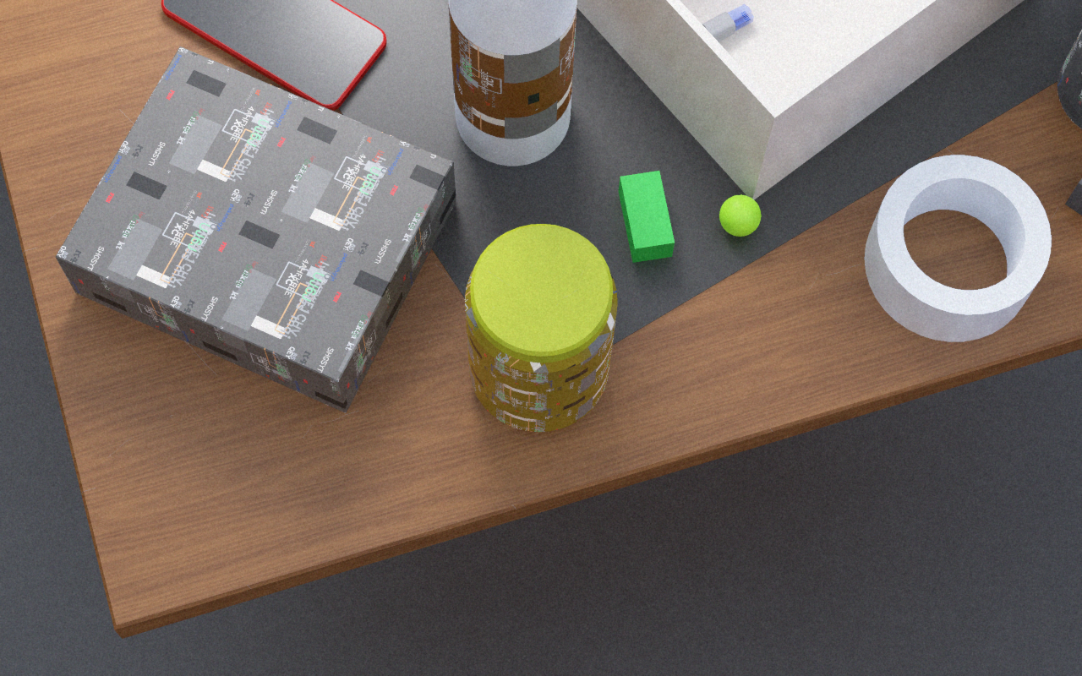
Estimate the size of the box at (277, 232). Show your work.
Real size ≈ 20.0 cm
Edges: (112, 159), (408, 291)
Apparent size = √((408 − 112)² + (291 − 159)²) = 324 px
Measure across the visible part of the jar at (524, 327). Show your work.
Real size ≈ 8.4 cm
Edges: (467, 327), (614, 327)
Apparent size = 614 − 467 = 147 px
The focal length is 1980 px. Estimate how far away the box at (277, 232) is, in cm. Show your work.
Distance from the camera = focal length × real size / apparent size = 1980 × 20.0 / 324 = 122.2 cm
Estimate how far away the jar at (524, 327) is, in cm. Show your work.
Distance from the camera = focal length × real size / apparent size = 1980 × 8.4 / 147 = 113.1 cm
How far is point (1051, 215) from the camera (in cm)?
128.8
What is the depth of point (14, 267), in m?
1.965
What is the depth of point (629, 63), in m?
1.320
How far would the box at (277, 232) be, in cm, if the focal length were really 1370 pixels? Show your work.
Distance from the camera = focal length × real size / apparent size = 1370 × 20.0 / 324 = 84.6 cm
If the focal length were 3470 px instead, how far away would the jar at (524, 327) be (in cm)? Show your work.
Distance from the camera = focal length × real size / apparent size = 3470 × 8.4 / 147 = 198.3 cm
